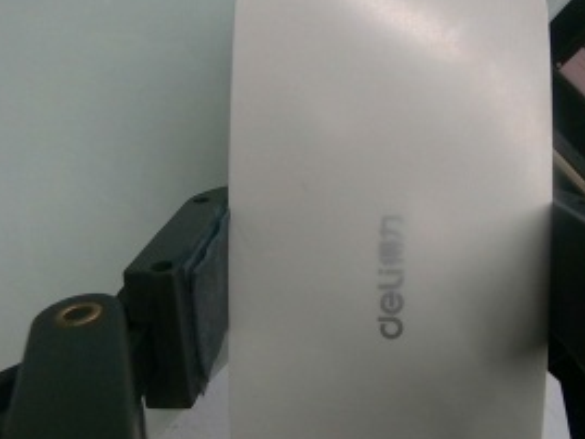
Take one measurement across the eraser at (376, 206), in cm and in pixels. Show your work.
True size ~ 6.0 cm
Edges: (231, 206), (549, 206)
Size in pixels = 549 - 231 = 318 px
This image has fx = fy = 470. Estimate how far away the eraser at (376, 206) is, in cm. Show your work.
Distance = focal length * true size / size in pixels = 470 * 6.0 / 318 = 8.9 cm
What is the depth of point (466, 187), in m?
0.09
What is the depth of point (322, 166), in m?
0.09
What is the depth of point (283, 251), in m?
0.09
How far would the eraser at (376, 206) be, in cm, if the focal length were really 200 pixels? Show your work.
Distance = focal length * true size / size in pixels = 200 * 6.0 / 318 = 3.8 cm
